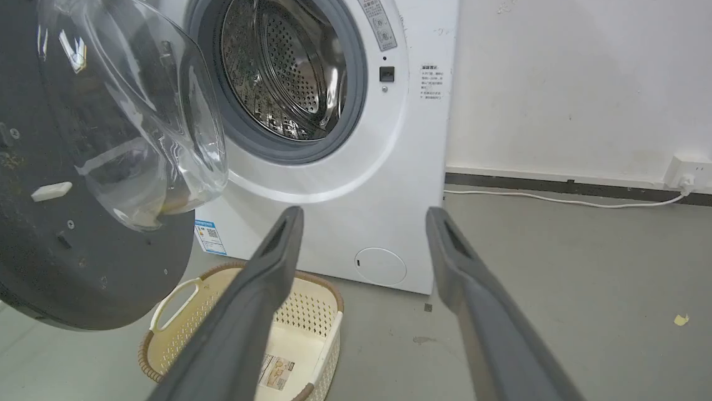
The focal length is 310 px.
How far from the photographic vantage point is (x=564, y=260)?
76.2 centimetres

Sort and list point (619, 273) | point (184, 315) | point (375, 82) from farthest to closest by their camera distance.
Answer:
1. point (619, 273)
2. point (184, 315)
3. point (375, 82)

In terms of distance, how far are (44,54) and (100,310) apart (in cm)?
23.2

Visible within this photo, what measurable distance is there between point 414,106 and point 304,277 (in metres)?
0.353

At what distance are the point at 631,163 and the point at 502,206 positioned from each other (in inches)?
15.35

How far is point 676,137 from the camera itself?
0.821 metres

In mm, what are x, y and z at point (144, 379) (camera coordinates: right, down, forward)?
(-407, 345, 577)

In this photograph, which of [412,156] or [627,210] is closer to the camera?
[412,156]

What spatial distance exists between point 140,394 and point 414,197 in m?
0.617

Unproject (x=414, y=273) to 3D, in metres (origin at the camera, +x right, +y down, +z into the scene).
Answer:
(0.123, 0.153, 0.644)

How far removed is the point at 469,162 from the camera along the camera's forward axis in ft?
3.435

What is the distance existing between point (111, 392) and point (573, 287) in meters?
0.982

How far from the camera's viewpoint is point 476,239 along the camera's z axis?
85.7 centimetres

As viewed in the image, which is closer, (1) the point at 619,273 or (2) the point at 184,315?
(2) the point at 184,315

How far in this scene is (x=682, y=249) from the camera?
2.460ft

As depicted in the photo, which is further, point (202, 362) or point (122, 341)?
point (122, 341)

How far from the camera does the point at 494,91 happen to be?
0.904 meters

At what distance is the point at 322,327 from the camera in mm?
606

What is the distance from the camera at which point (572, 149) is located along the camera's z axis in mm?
924

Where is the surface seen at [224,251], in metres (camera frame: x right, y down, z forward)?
(-0.342, 0.131, 0.800)

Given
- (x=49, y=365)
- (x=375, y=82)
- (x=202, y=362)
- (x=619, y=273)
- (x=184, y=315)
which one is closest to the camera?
(x=202, y=362)

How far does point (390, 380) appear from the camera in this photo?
1.821 feet

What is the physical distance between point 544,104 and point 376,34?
68.8cm
